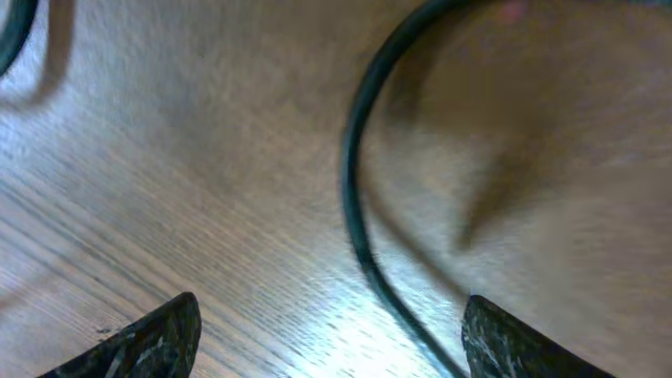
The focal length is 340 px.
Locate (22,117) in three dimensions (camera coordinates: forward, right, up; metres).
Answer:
(0.119, -0.109, 0.025)

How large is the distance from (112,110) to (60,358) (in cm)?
12.3

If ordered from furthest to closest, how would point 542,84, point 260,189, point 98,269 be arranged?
point 98,269 → point 260,189 → point 542,84

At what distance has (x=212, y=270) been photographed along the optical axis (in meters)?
0.127

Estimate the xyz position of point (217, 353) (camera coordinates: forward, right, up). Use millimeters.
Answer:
(140, -48, -68)

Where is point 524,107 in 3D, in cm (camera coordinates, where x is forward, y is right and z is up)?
(9.5, 5.4, 2.3)

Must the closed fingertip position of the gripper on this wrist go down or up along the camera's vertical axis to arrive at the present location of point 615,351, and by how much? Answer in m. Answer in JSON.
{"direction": "down", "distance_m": 0.020}

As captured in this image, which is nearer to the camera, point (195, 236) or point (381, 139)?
point (381, 139)

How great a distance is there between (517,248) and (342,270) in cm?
5.7

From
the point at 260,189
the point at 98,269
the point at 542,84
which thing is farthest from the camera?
the point at 98,269

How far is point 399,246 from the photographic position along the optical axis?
0.114m

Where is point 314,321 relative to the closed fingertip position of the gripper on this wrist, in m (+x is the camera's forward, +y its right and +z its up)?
(0.033, -0.007, -0.015)

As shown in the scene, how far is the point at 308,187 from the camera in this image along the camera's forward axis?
112 millimetres

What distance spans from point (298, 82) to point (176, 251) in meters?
0.078

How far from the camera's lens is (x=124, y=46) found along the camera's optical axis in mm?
106

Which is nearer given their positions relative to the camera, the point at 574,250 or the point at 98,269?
the point at 574,250

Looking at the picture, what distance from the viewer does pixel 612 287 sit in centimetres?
10.8

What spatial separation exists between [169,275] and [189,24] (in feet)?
0.296

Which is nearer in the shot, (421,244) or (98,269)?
(421,244)

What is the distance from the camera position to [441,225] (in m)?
0.109

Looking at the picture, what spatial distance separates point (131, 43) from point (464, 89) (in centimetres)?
10.2

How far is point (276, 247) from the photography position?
4.74 inches

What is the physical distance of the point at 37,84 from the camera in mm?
114

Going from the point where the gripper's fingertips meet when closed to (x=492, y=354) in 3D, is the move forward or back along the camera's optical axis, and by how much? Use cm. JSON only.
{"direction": "back", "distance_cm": 1.7}

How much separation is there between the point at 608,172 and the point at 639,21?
0.040 metres

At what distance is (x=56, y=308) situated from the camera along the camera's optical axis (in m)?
0.145

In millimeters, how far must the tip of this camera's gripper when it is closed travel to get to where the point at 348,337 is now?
40
